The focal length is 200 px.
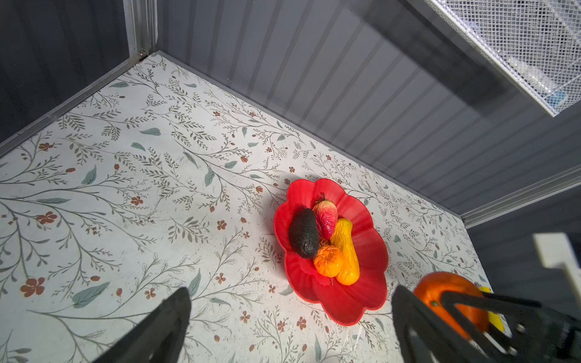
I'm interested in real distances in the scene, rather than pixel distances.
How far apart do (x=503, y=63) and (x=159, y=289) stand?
2.028ft

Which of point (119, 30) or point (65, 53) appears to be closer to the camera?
point (65, 53)

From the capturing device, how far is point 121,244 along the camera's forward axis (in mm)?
272

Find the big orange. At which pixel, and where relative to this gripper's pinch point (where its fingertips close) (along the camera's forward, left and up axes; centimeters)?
(445, 284), offset (15.2, -18.8, -6.5)

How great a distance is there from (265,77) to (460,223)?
2.716 ft

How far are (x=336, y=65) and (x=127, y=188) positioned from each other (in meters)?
0.489

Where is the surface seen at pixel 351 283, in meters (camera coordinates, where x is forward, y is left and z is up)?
(0.372, -0.110, -0.173)

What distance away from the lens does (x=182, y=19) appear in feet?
1.551

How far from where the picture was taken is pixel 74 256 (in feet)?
0.804

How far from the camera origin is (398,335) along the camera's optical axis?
0.292 ft

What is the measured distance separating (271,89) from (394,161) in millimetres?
449

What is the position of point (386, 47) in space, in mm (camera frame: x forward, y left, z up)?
(455, -214, 280)

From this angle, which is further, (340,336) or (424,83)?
(424,83)

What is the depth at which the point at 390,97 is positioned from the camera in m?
0.532

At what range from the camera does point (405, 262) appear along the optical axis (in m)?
0.510

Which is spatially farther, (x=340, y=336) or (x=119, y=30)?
(x=119, y=30)

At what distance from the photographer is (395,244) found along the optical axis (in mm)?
528

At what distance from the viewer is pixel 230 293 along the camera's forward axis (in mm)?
301
